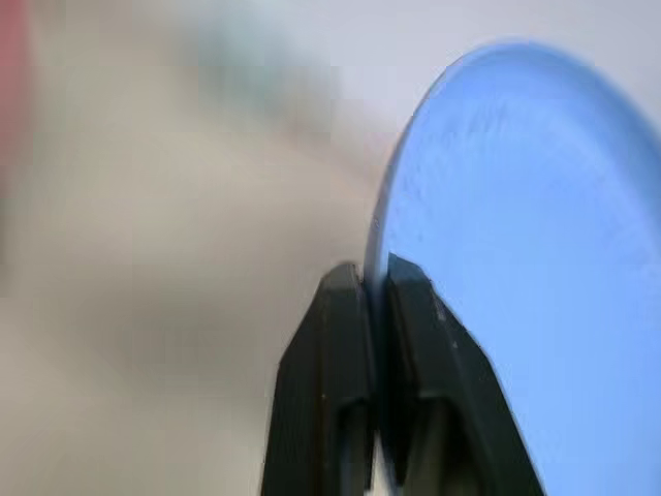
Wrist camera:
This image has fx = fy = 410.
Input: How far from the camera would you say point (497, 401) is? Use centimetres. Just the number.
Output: 6.2
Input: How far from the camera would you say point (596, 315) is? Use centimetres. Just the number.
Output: 16.2
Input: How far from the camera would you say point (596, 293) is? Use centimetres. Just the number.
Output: 16.5
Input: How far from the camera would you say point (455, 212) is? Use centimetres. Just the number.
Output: 13.2
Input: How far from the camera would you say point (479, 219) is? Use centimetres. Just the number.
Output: 13.7
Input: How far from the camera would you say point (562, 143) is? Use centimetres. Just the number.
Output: 17.1
